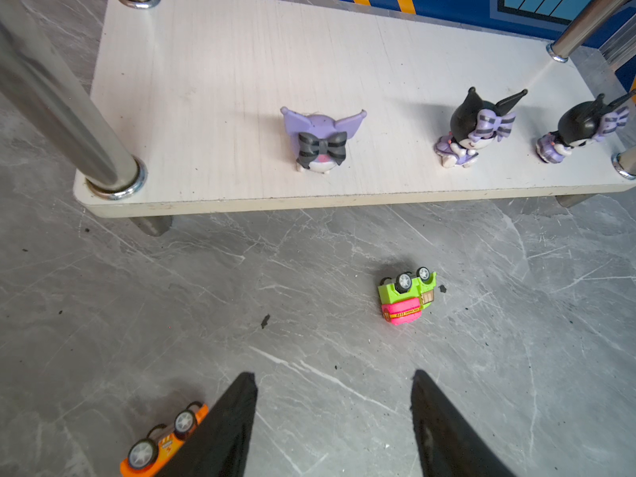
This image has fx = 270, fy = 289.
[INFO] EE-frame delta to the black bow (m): 0.009 to the left; 0.060 up; 0.100 forward
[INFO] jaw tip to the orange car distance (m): 0.131
